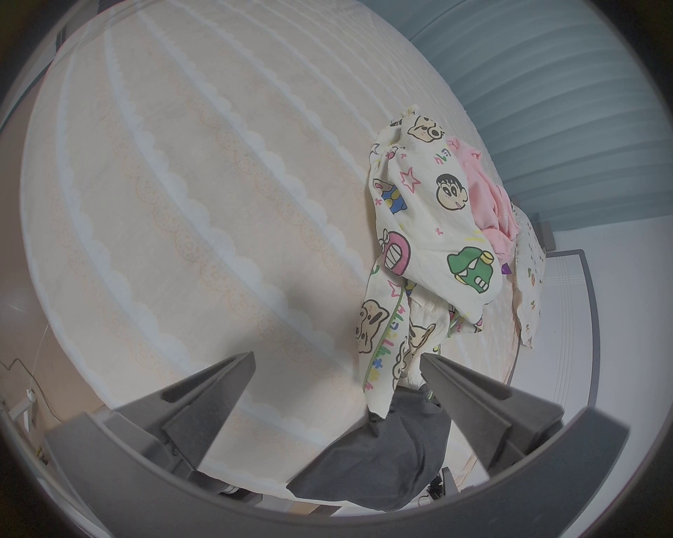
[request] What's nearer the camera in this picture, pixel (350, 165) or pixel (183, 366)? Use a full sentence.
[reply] Comparing how far pixel (350, 165) and pixel (183, 366) are from the camera, the nearer is pixel (183, 366).
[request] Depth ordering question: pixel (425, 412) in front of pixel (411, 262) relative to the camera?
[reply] no
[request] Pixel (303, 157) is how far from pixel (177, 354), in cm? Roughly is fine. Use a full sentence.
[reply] A straight line from pixel (177, 354) to pixel (303, 157) would be 19 cm long.
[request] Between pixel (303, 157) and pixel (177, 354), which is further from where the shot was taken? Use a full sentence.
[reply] Given pixel (177, 354) and pixel (303, 157), the farther one from the lens is pixel (303, 157).
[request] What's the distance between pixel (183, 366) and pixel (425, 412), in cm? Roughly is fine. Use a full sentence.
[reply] The vector from pixel (183, 366) to pixel (425, 412) has a length of 25 cm.
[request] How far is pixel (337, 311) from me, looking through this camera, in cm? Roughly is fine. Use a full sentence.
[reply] Pixel (337, 311) lies at roughly 16 cm from the camera.
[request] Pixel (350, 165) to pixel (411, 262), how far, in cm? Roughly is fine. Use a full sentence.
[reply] The actual distance between pixel (350, 165) and pixel (411, 262) is close to 12 cm.
